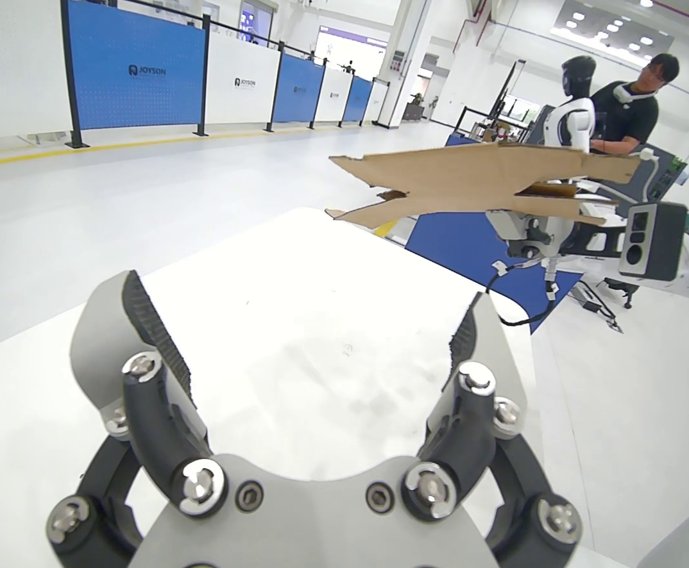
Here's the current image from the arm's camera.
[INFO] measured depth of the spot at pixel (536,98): 5735 mm
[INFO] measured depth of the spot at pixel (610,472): 1336 mm
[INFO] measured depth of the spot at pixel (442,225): 1221 mm
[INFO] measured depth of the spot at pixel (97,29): 1880 mm
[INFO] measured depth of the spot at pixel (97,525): 58 mm
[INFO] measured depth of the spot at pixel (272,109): 4033 mm
